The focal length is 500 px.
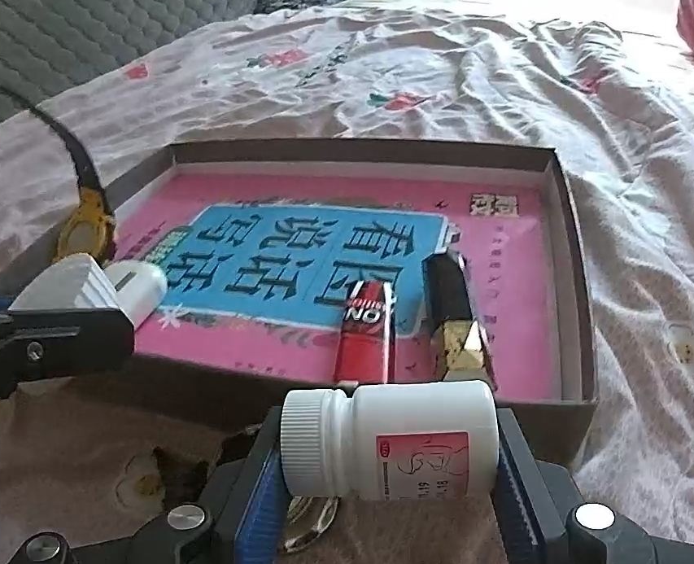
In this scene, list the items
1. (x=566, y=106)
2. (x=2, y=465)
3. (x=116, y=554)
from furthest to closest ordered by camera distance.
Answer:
(x=566, y=106) → (x=2, y=465) → (x=116, y=554)

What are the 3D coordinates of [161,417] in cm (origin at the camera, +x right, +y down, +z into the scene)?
(-8.3, 5.9, 20.6)

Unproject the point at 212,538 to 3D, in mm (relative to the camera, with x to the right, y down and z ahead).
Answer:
(-24, 43, 75)

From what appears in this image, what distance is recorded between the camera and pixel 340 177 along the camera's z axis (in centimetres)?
36.8

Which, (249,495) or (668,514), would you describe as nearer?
(249,495)

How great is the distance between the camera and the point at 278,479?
100 mm

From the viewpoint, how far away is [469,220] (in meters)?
0.301

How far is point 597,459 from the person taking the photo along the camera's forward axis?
0.152 metres

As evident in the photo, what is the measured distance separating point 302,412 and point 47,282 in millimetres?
113

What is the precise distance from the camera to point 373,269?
0.875 feet

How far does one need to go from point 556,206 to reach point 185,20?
1.114 meters

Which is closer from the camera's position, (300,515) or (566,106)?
(300,515)

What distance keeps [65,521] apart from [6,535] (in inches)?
1.27

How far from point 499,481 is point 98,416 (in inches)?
7.47

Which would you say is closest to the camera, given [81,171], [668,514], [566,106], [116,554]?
[116,554]

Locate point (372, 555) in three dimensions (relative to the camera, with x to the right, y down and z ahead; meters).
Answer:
(0.007, 0.092, 0.152)

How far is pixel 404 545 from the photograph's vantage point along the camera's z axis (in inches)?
6.02

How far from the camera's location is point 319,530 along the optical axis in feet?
0.526

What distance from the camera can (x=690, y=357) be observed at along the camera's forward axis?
0.198 metres

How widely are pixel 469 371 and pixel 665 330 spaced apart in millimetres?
114

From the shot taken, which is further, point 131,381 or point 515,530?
point 131,381

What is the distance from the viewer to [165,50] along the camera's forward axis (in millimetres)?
810
